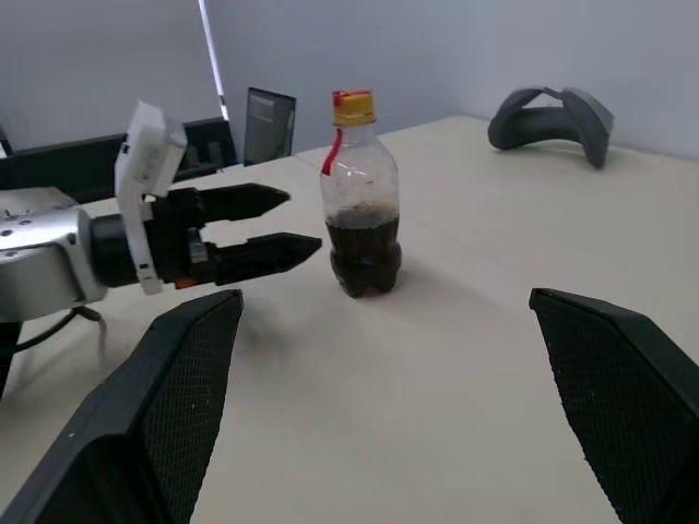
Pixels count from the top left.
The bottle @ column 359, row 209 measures 2.4 inches across.
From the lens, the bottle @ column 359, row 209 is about 12.8 inches away.
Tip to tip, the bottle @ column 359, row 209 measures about 6.3 inches.
